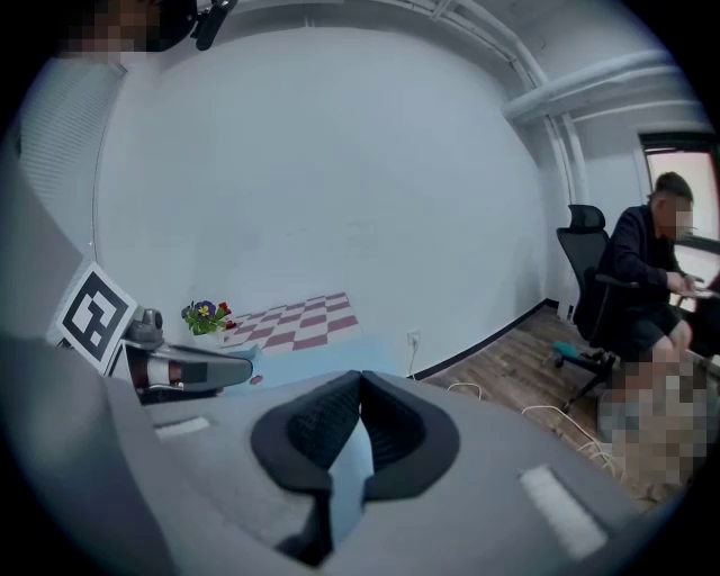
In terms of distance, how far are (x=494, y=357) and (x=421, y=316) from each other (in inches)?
30.43

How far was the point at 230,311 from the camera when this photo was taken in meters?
0.566

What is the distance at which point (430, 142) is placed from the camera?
0.733 meters

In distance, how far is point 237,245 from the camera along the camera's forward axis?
2.095 ft

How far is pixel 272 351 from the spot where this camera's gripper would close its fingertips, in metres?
0.344

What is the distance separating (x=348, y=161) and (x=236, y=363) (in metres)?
0.852

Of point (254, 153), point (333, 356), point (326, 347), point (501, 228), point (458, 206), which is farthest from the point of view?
point (501, 228)

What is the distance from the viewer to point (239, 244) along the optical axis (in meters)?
0.639

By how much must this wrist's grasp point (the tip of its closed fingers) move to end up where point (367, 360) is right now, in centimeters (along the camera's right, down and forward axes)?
(1.6, 7.2, 18.0)

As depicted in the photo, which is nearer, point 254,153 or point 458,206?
point 254,153

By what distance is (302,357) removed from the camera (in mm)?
327

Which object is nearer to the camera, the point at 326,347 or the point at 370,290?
the point at 326,347

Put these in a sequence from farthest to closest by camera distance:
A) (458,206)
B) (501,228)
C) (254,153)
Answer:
(501,228)
(458,206)
(254,153)

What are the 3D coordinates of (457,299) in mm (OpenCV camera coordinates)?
(593, 64, 983)

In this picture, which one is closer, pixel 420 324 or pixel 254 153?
pixel 254 153

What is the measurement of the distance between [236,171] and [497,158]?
1.636 metres

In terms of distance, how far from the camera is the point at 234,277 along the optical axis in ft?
2.170

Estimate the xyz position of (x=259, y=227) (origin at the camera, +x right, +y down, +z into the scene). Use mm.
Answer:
(-446, -268, 647)

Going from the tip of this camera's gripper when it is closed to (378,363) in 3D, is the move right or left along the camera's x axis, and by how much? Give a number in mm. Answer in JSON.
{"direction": "right", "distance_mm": 34}

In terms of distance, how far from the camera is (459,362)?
112.3 centimetres

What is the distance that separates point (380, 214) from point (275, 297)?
24.56 inches

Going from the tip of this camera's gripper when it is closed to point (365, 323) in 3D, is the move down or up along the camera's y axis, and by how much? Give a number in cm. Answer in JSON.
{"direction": "down", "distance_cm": 12.0}

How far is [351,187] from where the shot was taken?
703 millimetres

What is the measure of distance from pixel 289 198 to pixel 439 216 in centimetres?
75.5

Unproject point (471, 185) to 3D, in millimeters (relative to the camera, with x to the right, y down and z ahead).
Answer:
(676, -647, 847)

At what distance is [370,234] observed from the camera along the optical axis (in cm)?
77.0

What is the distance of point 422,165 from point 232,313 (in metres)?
1.208
